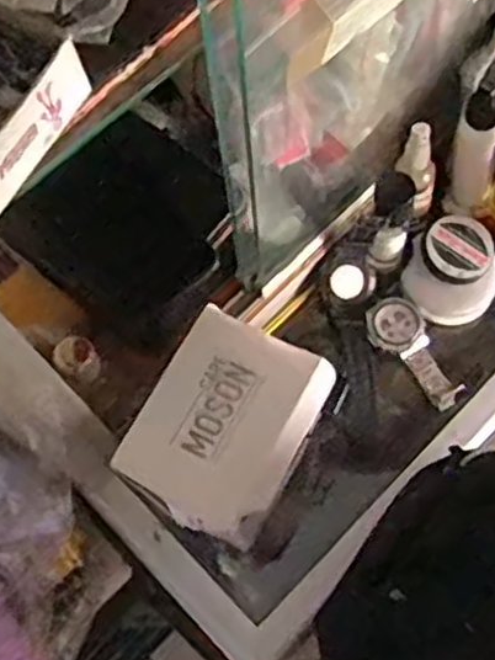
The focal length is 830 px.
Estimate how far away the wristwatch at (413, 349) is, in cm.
68.4
